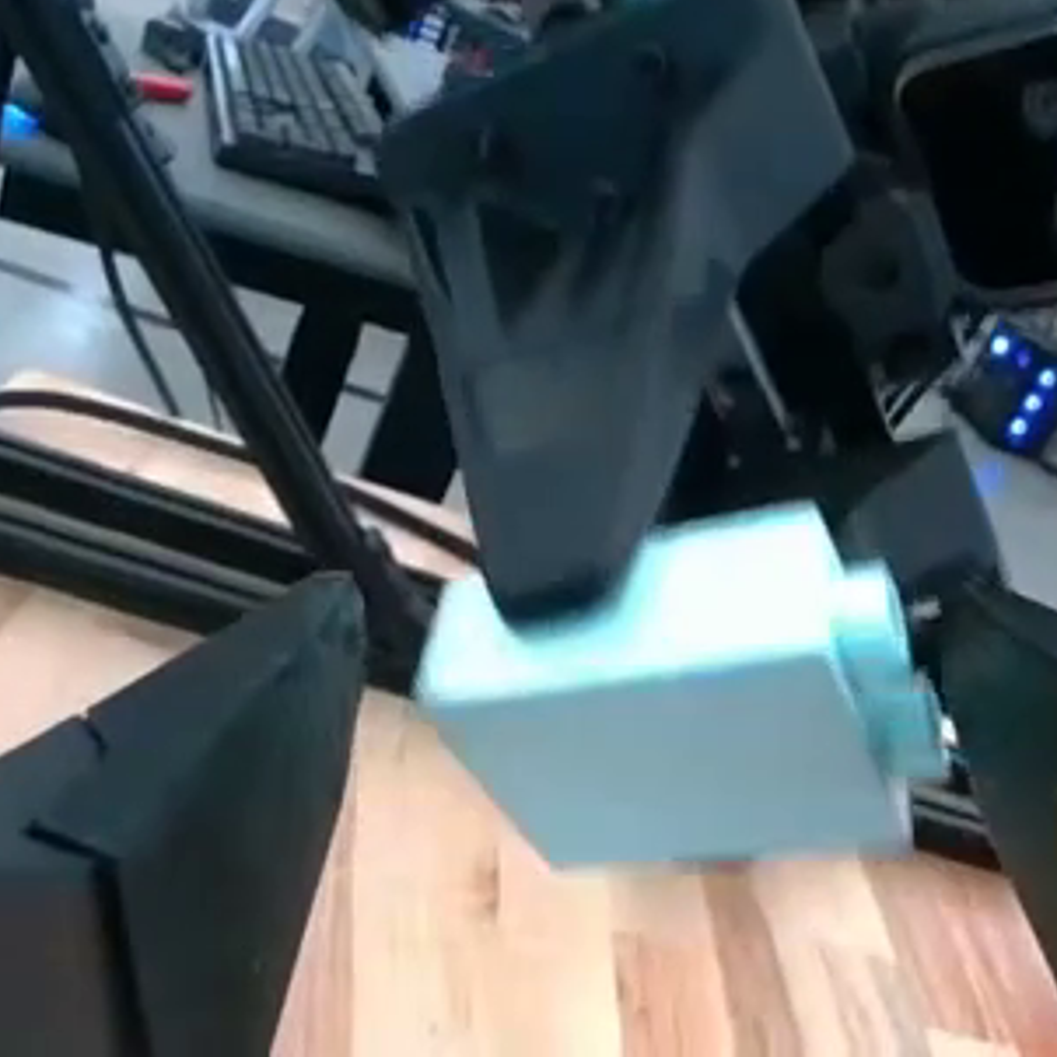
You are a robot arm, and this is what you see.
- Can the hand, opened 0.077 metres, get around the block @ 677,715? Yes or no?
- yes
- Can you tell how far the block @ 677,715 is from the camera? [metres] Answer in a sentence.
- From where the picture was taken, the block @ 677,715 is about 0.100 metres away.
